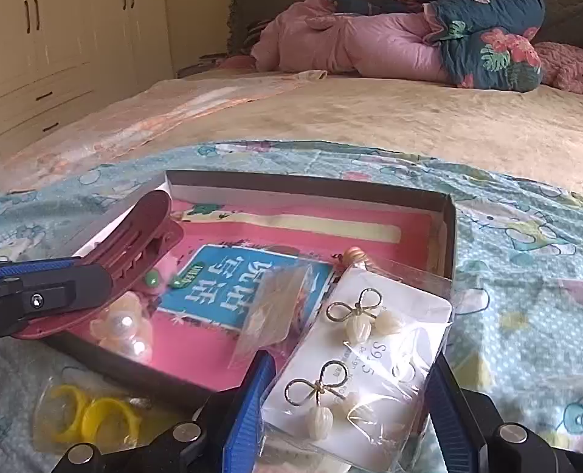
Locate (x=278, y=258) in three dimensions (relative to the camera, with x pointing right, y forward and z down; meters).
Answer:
(-0.010, 0.295, 0.017)

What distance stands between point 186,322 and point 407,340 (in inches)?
6.98

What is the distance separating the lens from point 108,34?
211.5 centimetres

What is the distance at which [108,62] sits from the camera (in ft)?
7.22

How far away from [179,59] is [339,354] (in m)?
3.11

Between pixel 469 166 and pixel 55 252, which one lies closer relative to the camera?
pixel 55 252

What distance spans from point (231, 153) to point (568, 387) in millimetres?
489

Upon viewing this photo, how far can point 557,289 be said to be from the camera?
8.44 inches

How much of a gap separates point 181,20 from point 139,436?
304.0cm

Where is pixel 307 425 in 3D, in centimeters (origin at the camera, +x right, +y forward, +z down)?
(0.3, 8.9, 4.9)

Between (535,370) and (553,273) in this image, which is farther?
(553,273)

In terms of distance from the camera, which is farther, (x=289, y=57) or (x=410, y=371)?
(x=289, y=57)

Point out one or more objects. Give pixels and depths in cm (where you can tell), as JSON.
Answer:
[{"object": "clear bag", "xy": [358, 387]}, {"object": "bed", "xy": [403, 118], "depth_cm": 62.7}]

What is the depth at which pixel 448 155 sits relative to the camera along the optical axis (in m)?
0.48

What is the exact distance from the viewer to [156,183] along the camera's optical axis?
38.9 cm

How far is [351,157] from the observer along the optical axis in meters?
0.47

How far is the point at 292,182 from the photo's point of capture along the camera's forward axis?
1.156 feet

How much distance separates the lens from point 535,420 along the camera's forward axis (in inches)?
5.40
